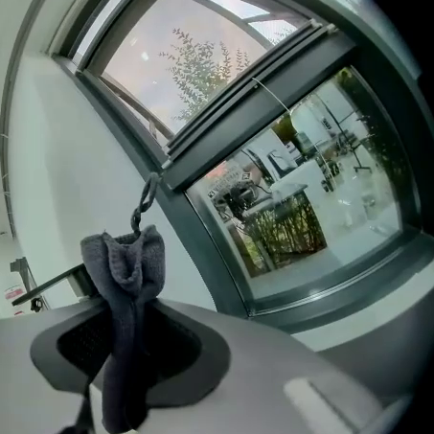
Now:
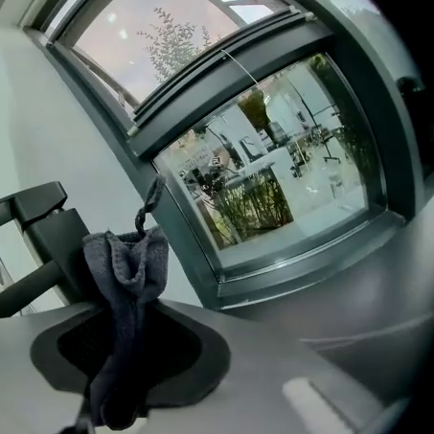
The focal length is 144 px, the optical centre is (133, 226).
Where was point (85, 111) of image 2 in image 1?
[119, 143]
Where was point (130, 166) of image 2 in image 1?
[164, 199]
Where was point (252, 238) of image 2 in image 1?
[285, 264]
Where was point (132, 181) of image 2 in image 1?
[165, 213]
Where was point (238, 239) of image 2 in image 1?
[270, 267]
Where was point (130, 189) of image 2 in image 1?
[164, 221]
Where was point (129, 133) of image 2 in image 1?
[163, 167]
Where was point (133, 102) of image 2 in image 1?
[165, 133]
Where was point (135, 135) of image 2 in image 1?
[169, 168]
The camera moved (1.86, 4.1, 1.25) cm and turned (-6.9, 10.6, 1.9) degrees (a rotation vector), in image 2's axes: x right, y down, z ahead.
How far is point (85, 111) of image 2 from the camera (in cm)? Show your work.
In image 1: (119, 143)
Lens distortion: too large to triangulate
Depth ~ 37.2 cm
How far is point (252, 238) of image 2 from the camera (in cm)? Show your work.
In image 1: (285, 264)
Lens distortion: too large to triangulate
Depth ~ 45.0 cm
